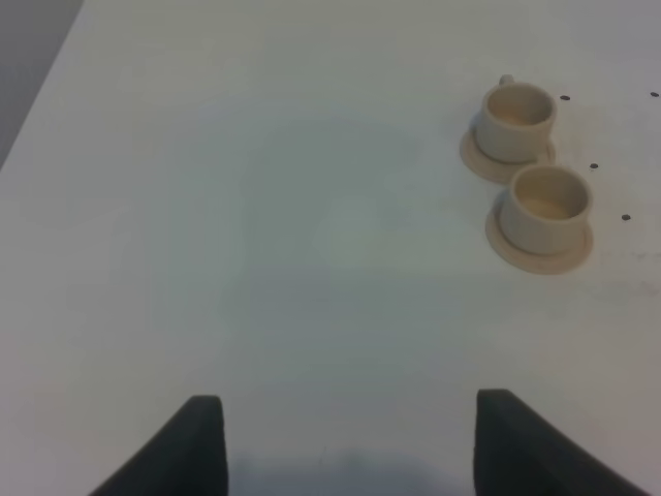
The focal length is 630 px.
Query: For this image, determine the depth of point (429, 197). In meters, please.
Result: 0.479 meters
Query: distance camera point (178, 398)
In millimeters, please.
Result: 390 millimeters
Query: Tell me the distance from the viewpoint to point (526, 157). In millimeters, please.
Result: 486 millimeters
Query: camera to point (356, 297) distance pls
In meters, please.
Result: 0.429 meters
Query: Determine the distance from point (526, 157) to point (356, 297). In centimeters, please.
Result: 17.7 centimeters
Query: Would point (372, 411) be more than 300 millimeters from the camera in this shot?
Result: yes
